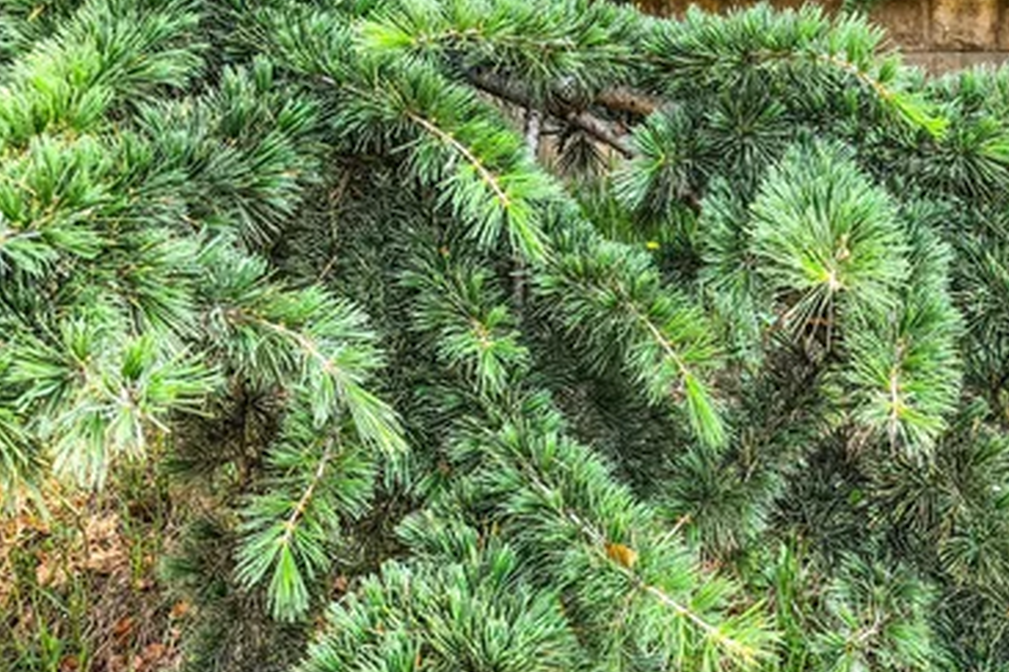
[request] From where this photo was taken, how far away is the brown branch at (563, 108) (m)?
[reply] 2.03 m
